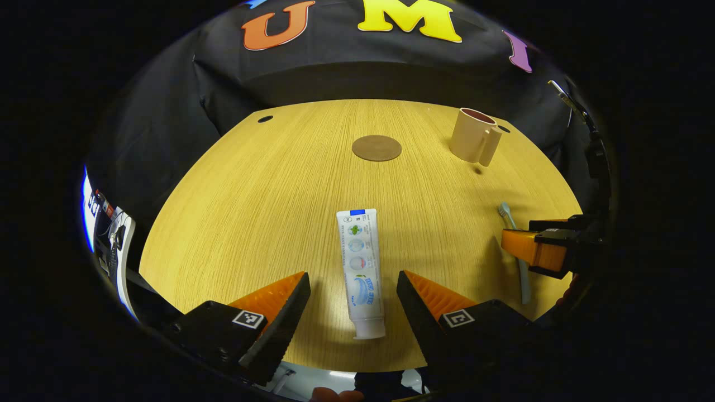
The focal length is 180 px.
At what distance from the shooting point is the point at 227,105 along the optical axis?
470 millimetres

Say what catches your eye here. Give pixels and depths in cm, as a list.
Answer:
- round flat brown coaster [376,148]: 28.9 cm
- cup [472,137]: 22.8 cm
- light yellow wood-grain round desktop [268,212]: 21.4 cm

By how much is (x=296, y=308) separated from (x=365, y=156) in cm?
25.1

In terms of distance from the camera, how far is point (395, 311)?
0.136 metres

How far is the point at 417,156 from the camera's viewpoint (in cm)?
27.4

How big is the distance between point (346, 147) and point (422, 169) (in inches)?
5.35

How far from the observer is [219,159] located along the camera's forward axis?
315mm

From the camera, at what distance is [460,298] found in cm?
8.7

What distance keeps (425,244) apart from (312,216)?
0.134 metres

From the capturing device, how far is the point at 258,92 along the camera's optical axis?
0.446 meters

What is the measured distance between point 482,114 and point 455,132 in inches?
3.19

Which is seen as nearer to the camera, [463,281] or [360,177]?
[463,281]

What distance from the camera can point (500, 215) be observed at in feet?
0.628

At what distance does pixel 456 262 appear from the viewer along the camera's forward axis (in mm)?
161

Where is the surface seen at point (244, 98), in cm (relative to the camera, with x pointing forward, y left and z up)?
(46.2, 42.7, 46.3)

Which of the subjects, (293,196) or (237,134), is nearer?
(293,196)

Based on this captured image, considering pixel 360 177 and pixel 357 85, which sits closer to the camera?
pixel 360 177

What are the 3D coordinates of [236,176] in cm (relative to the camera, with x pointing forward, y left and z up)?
(26.8, 21.9, 6.1)
